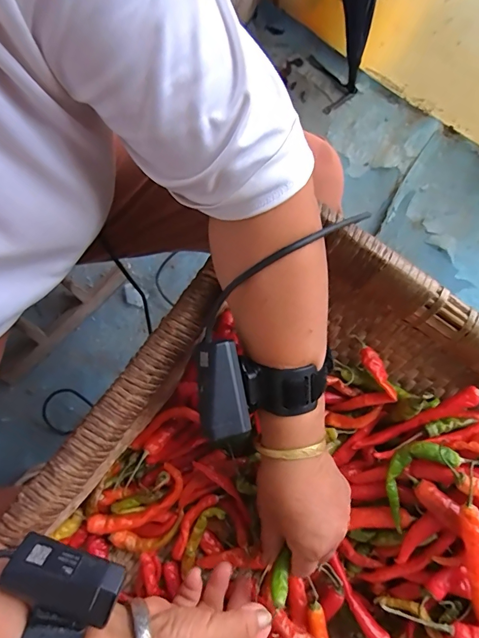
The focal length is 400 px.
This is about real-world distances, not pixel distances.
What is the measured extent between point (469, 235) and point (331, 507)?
0.718 metres

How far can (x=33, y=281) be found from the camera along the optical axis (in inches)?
11.16

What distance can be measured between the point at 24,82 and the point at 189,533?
1.176 feet

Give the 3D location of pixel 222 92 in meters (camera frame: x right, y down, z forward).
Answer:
(-0.009, -0.118, 0.207)

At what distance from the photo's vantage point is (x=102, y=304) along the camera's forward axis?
74.7cm

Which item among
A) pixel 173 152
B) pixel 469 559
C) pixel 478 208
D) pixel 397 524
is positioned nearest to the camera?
pixel 173 152

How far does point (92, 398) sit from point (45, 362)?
0.112 m

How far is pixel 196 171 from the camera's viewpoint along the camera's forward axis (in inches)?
8.96

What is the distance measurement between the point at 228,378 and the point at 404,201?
27.28 inches

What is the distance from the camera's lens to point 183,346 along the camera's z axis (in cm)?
31.8

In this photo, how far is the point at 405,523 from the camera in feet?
1.110

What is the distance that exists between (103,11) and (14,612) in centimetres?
32.6

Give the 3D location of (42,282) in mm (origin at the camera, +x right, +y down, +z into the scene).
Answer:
(-148, -27, 295)

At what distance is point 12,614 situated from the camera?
237 millimetres

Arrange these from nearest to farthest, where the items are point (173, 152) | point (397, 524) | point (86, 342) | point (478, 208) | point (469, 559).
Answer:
point (173, 152) → point (469, 559) → point (397, 524) → point (86, 342) → point (478, 208)

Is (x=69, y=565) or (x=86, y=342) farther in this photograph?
(x=86, y=342)

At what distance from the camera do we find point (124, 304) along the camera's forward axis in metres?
0.747

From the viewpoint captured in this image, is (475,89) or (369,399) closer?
(369,399)

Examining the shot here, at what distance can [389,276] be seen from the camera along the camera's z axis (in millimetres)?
325

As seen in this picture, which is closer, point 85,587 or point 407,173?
point 85,587

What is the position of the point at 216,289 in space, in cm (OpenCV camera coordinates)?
(-1.8, -2.3, 31.3)

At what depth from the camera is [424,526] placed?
326mm

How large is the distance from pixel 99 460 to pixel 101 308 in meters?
0.478
